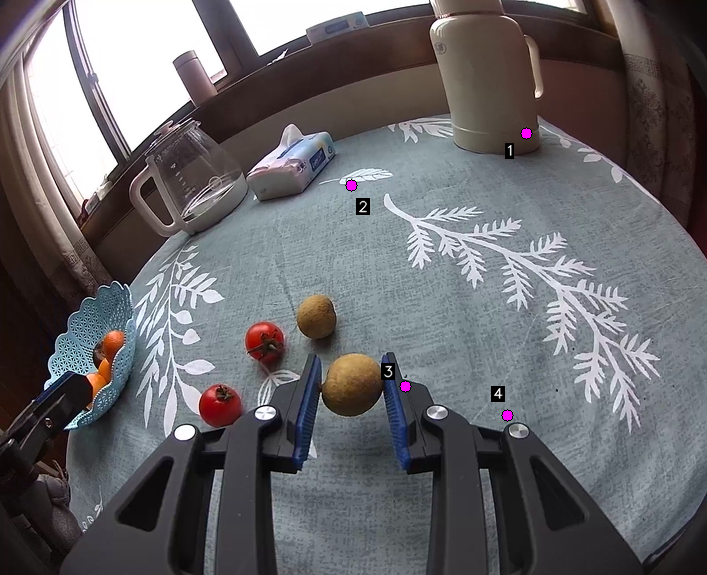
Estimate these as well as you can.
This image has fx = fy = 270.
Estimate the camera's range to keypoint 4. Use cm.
About 10.3 cm.
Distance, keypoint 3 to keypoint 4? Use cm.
roughly 6.0 cm
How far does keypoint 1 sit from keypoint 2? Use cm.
Around 23.3 cm.
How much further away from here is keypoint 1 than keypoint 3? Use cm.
Roughly 14.3 cm.
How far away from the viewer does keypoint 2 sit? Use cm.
Approximately 30.4 cm.
